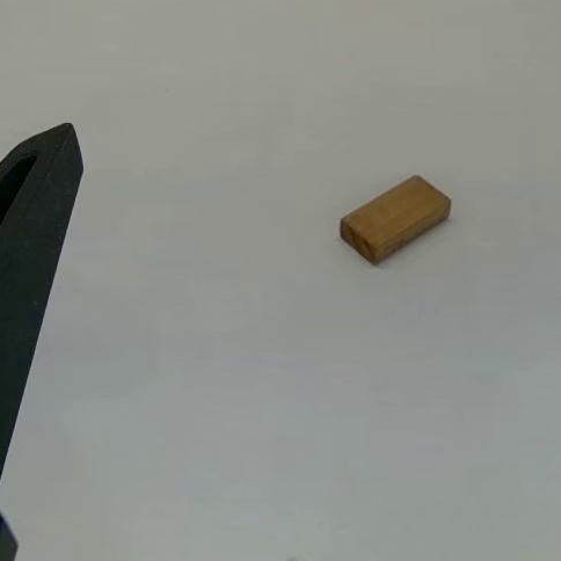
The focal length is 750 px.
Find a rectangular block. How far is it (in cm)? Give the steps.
Pixel: (394, 218)
Opposite edges: (380, 195), (411, 242)
Apparent size = sqrt((411 - 380)**2 + (242 - 195)**2) = 56 px
Physical size ~ 3.3 cm
Depth = focal length * physical size / apparent size = 750 * 3.3 / 56 = 44.2 cm
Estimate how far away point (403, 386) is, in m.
0.367
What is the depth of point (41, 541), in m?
0.311
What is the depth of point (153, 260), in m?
0.431
